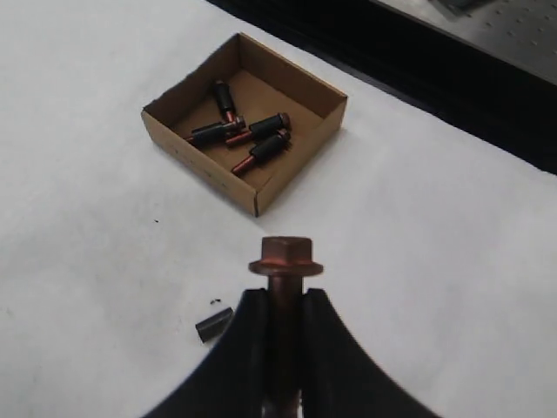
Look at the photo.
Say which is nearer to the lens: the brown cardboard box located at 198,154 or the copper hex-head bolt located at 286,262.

The copper hex-head bolt

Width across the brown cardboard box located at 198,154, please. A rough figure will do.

16 cm

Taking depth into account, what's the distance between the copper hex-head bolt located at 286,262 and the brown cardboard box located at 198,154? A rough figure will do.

31 cm

